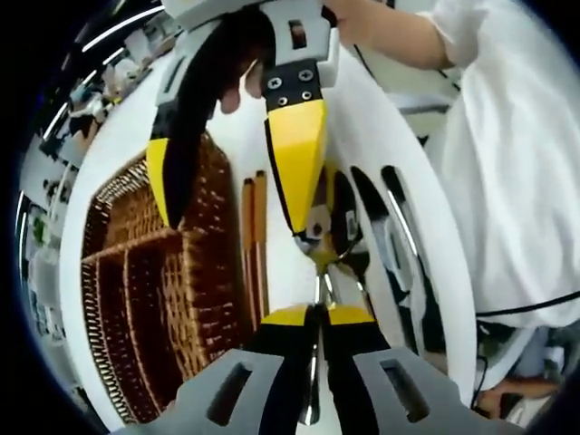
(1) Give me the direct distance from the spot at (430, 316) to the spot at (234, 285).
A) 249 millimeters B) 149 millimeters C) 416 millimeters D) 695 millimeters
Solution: B) 149 millimeters
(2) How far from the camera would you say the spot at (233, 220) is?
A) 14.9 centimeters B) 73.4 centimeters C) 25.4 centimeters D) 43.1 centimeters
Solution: A) 14.9 centimeters
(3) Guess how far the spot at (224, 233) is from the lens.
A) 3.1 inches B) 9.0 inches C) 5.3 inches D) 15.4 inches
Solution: C) 5.3 inches
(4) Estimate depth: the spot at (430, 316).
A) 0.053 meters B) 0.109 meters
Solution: B) 0.109 meters
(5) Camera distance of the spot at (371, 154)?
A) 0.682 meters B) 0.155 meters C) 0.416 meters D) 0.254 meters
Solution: B) 0.155 meters
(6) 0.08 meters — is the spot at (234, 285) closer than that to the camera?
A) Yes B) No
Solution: B) No
